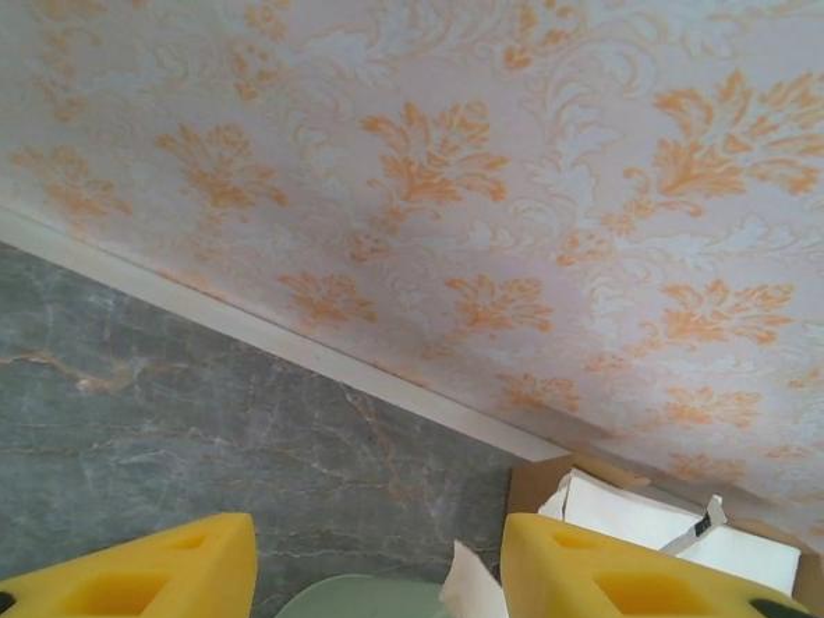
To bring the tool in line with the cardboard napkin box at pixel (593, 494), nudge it right.
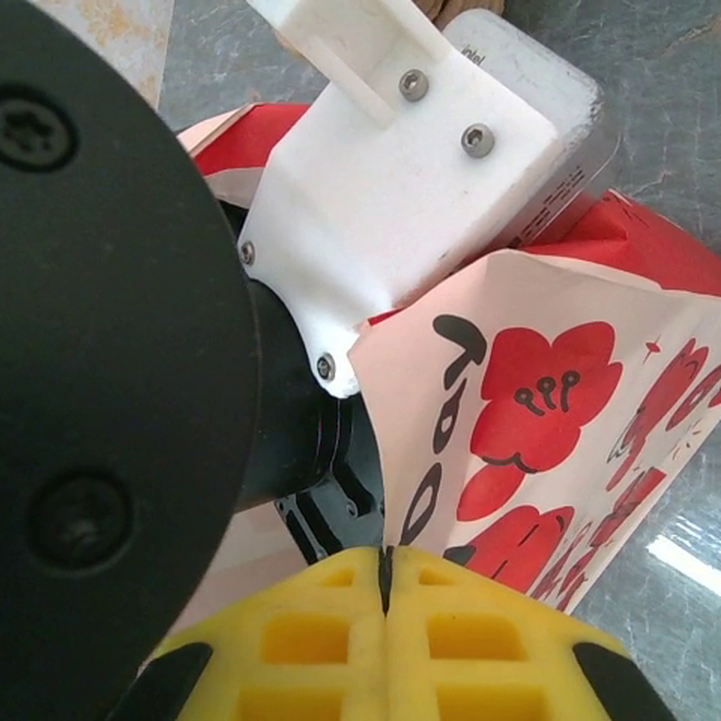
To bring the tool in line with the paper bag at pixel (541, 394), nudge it right.
